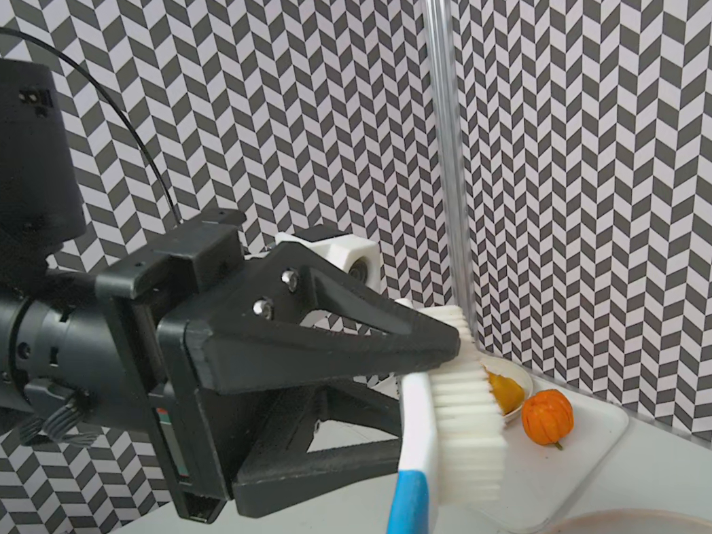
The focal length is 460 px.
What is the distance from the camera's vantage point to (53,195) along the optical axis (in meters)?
0.171

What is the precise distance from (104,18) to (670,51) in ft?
2.042

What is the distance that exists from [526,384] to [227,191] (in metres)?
0.519

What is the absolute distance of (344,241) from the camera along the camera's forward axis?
0.222 meters

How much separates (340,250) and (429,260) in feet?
2.160

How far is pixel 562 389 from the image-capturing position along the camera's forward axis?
674 millimetres

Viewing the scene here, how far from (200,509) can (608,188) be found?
1.987 feet

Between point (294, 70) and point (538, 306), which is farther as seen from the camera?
point (538, 306)

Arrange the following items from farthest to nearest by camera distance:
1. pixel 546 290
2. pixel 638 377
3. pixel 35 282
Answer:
1. pixel 546 290
2. pixel 638 377
3. pixel 35 282

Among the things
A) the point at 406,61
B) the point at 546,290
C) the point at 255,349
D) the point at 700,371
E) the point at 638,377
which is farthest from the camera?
the point at 406,61

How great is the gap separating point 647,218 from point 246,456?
0.579m

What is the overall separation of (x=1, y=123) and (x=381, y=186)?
2.141 ft

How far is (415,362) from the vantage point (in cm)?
14.6

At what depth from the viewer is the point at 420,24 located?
2.532 ft

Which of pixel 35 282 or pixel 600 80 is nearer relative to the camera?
pixel 35 282

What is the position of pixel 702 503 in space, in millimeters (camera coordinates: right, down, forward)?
(361, 231, 439)

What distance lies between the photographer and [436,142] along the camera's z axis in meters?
0.827

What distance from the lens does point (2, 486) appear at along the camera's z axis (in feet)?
1.791

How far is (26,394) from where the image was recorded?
163mm

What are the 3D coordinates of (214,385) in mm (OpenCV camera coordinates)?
(-41, 33, 132)

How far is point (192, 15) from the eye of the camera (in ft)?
1.966

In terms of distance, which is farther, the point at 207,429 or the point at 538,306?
the point at 538,306

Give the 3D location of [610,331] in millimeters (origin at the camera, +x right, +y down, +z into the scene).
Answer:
(364, 88, 632)
